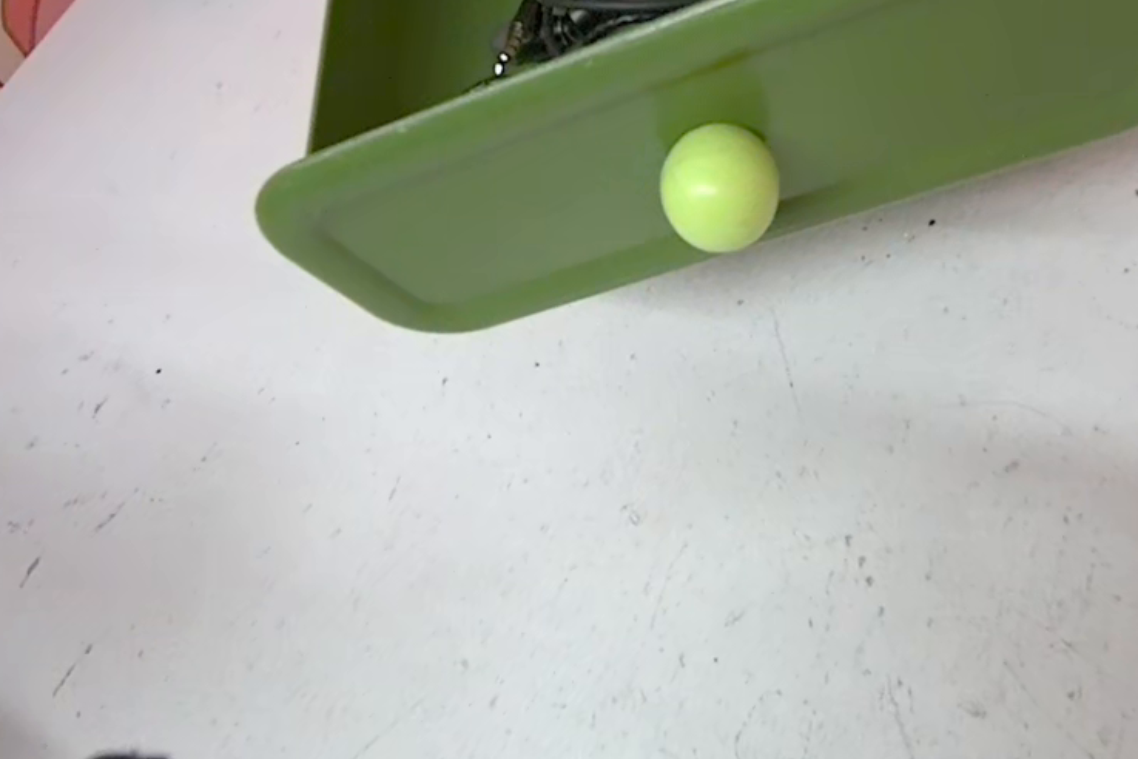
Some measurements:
Is the drawer knob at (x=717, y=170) skinnier than 40 mm?
=> yes
Quick one: in the image, is the green drawer at (x=964, y=42) right of the drawer knob or left of it?
=> right
In the displayed image, does the drawer knob lie down or up relative to the green drawer at (x=964, y=42)?
=> down
